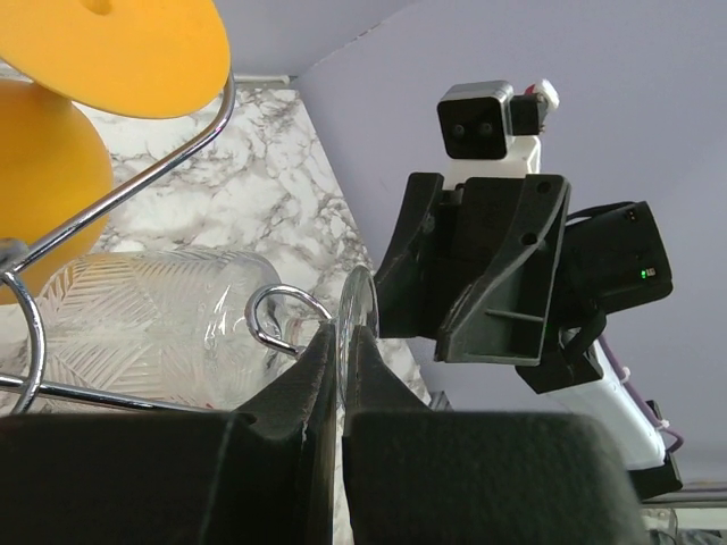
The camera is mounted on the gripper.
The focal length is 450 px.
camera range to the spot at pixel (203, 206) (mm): 587
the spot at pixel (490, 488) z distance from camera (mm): 31
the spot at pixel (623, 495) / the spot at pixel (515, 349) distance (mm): 212
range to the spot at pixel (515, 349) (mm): 233
